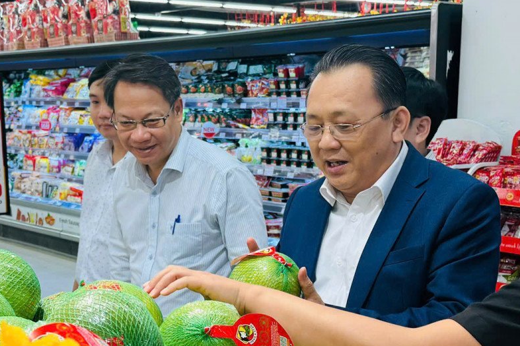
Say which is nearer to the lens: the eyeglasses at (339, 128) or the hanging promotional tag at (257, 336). The hanging promotional tag is in front.
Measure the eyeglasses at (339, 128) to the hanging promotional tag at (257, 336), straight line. About 64.2 centimetres.
